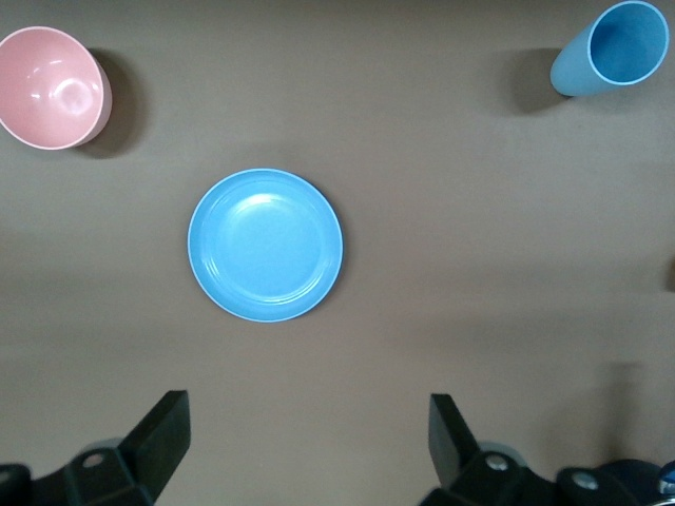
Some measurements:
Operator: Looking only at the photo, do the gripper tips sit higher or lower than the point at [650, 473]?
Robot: higher
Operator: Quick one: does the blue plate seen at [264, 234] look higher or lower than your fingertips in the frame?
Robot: higher
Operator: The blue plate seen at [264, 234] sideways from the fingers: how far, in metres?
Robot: 0.085 m left
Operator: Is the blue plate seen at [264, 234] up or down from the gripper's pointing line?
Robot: up
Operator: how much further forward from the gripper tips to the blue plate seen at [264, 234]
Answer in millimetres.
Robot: about 378 mm
